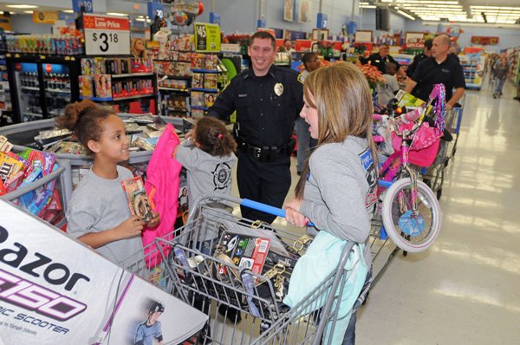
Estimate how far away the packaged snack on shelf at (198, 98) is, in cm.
900.8
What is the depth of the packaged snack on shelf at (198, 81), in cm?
897.7
